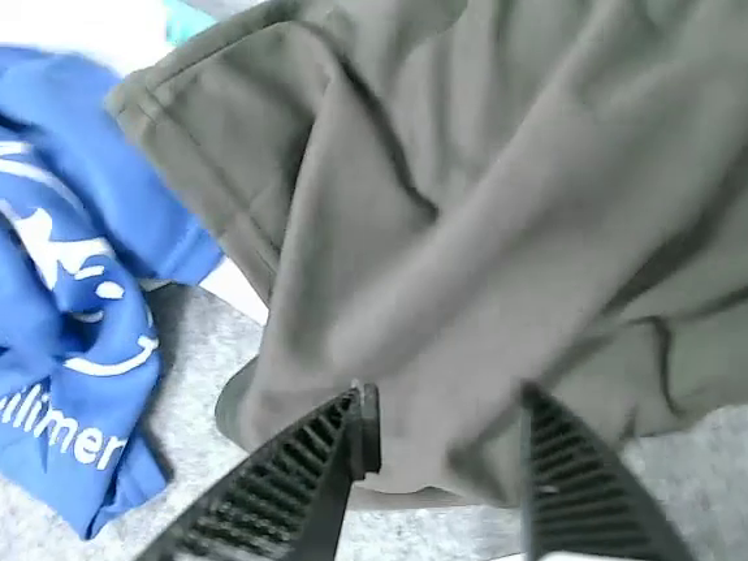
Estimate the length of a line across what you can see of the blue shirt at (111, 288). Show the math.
Real span ≈ 20.5 cm
Edges: (111, 69), (111, 519)
Span in pixels = 519 − 69 = 450 px
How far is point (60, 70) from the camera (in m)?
0.252
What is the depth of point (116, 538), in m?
0.289
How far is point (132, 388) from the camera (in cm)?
26.1
